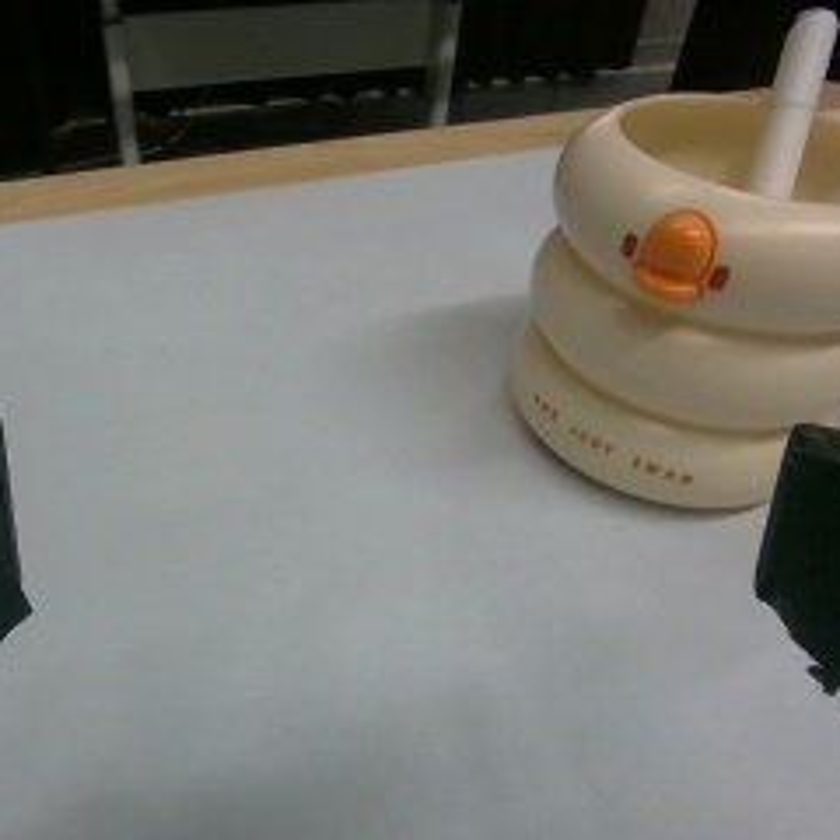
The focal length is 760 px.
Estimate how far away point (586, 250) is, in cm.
20.6
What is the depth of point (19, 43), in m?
1.483
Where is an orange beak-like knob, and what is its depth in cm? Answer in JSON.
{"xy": [677, 250], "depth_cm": 18.1}
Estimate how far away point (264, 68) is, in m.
1.692
